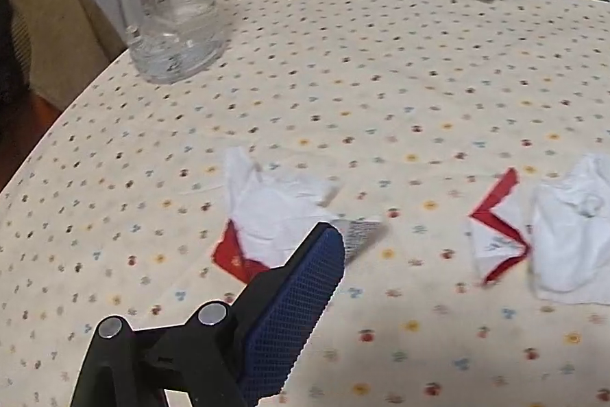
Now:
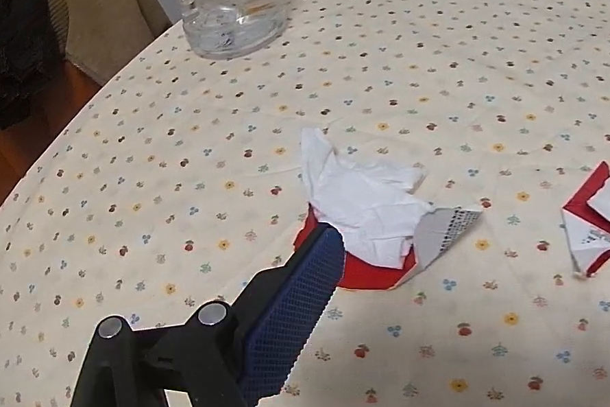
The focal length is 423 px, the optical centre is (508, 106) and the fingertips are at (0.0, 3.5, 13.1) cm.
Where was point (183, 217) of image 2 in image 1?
[127, 235]
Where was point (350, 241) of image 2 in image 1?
[264, 251]
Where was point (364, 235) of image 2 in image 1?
[275, 246]
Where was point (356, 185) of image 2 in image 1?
[271, 200]
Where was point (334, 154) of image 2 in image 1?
[256, 170]
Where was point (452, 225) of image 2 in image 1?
[352, 236]
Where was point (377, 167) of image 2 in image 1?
[293, 182]
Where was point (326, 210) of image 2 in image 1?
[243, 224]
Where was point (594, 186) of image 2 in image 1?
[501, 193]
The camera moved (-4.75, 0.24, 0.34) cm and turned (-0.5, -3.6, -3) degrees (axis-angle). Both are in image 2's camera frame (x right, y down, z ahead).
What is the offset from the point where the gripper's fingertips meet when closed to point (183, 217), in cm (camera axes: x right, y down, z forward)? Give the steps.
Same point in image 1: (127, 235)
Lens distortion: too large to triangulate
Estimated depth ≈ 20.9 cm
Right of the camera ≈ -21.4 cm
Down from the camera ≈ 7.3 cm
From the fingertips = (right, down, depth) - fingertips = (-21.4, 7.3, 20.9) - (0.0, 3.5, 13.1) = (-21.4, 3.8, 7.8) cm
Is that point where the fingertips would close? no
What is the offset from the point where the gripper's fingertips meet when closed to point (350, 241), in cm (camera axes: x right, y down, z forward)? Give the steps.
Same point in image 1: (264, 251)
Lens distortion: too large to triangulate
Estimated depth ≈ 21.2 cm
Right of the camera ≈ -8.7 cm
Down from the camera ≈ 7.4 cm
From the fingertips = (right, down, depth) - fingertips = (-8.7, 7.4, 21.2) - (0.0, 3.5, 13.1) = (-8.7, 3.9, 8.1) cm
Is that point where the fingertips would close? no
